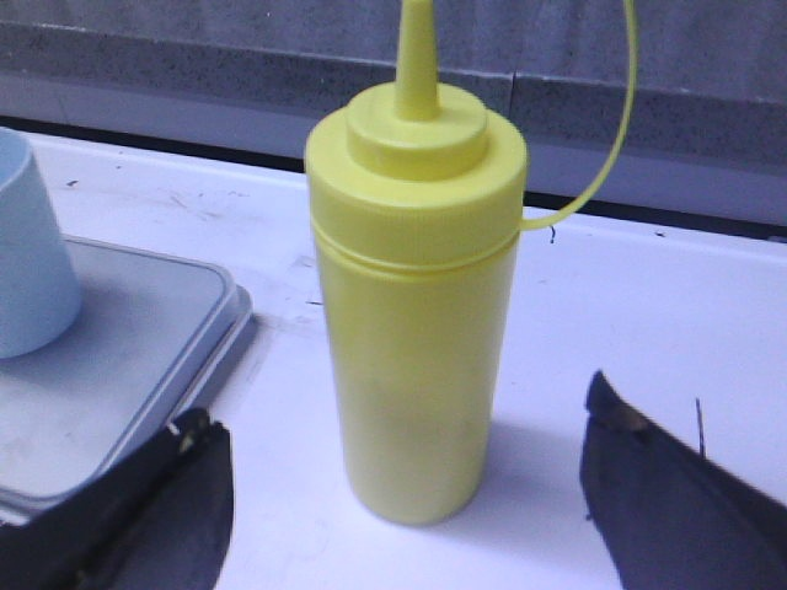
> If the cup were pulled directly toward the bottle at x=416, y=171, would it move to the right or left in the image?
Right.
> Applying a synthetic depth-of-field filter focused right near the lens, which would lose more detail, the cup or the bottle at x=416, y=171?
The cup.
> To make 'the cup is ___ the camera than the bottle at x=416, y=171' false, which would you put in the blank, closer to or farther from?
Closer to.
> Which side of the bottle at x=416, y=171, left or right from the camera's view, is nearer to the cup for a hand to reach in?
Left.
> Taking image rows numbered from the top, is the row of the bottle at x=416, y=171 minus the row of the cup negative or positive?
Negative.
